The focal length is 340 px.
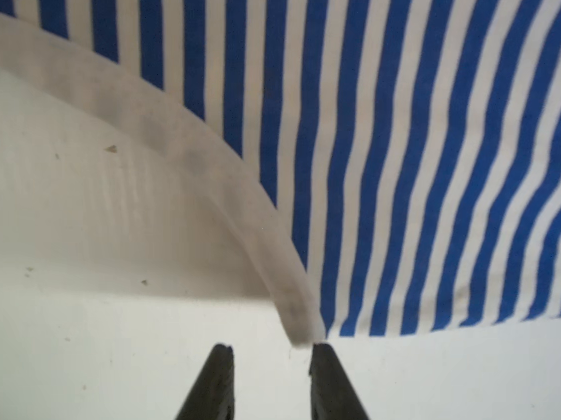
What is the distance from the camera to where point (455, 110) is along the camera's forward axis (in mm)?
87

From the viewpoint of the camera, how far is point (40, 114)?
0.302 feet

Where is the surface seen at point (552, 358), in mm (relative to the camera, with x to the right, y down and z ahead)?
(100, 50, 131)

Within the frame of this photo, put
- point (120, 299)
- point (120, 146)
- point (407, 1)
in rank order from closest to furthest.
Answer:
point (407, 1)
point (120, 146)
point (120, 299)

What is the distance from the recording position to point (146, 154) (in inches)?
3.84

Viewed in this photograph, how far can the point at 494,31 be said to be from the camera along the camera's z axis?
0.078 meters

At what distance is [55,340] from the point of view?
0.135 m

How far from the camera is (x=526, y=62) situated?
81 millimetres

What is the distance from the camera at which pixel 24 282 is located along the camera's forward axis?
0.397 ft

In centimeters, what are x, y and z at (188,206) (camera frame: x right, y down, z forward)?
(-2.9, -0.2, 10.5)

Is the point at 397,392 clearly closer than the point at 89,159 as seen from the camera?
No

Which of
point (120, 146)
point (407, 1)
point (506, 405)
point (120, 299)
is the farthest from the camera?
point (506, 405)

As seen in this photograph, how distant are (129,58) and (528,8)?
0.321 feet

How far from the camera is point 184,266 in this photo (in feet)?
0.382

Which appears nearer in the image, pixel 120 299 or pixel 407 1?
pixel 407 1

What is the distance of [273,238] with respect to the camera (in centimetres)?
9.9

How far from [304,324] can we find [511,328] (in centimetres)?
7.6

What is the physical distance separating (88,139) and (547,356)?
173mm

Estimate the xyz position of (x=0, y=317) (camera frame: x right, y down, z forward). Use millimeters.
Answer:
(-107, 38, 129)

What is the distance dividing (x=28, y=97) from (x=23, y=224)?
0.136ft

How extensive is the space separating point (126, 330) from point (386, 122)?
11.7cm

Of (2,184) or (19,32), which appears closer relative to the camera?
(19,32)
